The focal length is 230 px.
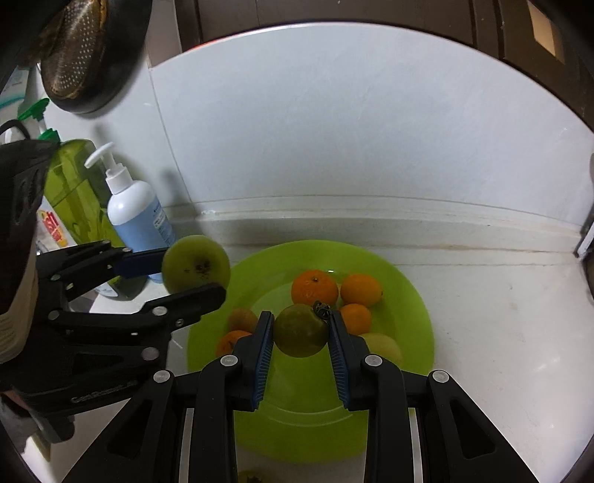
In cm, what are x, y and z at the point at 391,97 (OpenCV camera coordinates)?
(8.3, -14.3, 16.0)

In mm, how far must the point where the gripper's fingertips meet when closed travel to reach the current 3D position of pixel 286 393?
85

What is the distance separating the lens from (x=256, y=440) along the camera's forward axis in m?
0.126

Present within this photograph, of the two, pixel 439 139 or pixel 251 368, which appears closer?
pixel 251 368

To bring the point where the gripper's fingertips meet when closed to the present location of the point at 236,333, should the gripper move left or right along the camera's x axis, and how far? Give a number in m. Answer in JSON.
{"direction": "left", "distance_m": 0.051}

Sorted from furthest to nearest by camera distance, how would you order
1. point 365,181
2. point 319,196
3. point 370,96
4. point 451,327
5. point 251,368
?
point 319,196 → point 365,181 → point 451,327 → point 370,96 → point 251,368

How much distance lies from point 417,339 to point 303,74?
0.822 ft

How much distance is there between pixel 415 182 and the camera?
22.0 centimetres

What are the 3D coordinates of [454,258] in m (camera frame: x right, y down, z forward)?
(0.198, 0.004, 0.245)

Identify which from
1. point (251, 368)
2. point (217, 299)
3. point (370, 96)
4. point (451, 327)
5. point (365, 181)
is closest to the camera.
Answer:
point (251, 368)

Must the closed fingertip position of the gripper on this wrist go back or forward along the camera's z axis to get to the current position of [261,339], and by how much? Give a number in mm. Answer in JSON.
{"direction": "back", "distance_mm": 37}

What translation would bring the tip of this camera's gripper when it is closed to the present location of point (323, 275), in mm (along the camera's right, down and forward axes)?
(19, -19, 72)

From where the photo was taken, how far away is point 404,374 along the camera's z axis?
0.230 feet

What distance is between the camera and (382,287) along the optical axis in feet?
0.702

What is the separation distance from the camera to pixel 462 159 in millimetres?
187

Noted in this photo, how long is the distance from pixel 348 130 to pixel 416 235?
0.148 meters

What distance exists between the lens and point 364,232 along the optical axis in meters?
0.260

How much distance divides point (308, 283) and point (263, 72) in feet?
0.646

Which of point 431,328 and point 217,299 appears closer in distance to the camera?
point 217,299

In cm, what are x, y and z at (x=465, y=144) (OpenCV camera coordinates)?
(17.5, -11.7, 17.3)

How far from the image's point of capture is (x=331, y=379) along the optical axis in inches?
6.62

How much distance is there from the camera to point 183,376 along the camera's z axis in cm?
7.0

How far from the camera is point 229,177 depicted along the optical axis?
0.795 feet

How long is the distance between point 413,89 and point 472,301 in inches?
8.99

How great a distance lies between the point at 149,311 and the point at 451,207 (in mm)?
306

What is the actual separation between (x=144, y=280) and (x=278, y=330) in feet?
0.845

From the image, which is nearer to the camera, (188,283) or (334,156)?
(188,283)
